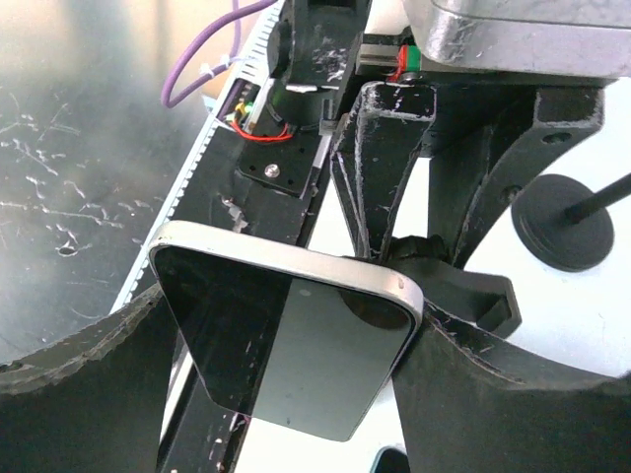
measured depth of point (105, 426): 83 mm.
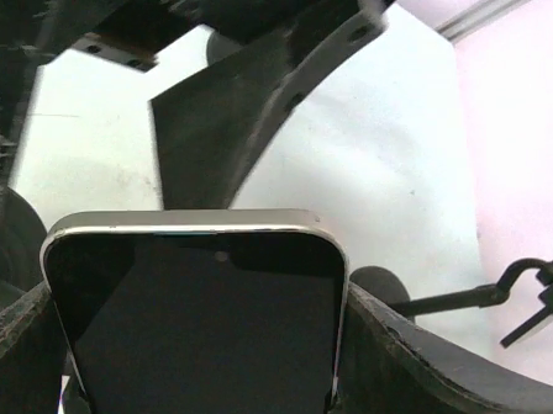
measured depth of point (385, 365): 104 mm.
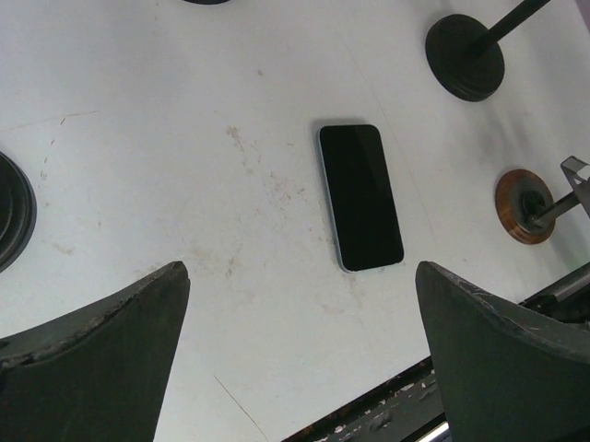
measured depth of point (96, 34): 344 mm.
